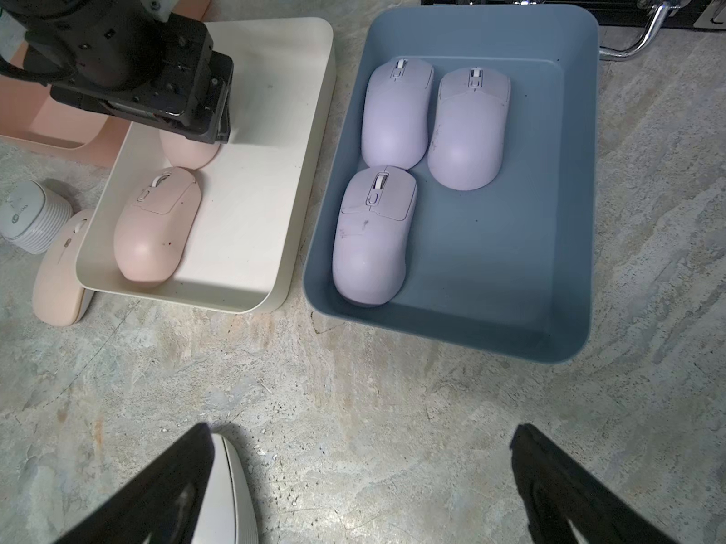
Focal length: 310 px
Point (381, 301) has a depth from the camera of 24 centimetres.
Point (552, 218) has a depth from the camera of 25 centimetres.
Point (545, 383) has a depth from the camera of 22 centimetres.
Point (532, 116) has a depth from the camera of 27 centimetres.
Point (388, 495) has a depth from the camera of 21 centimetres.
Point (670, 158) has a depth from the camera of 25 centimetres.
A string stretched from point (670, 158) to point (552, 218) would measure 10 centimetres.
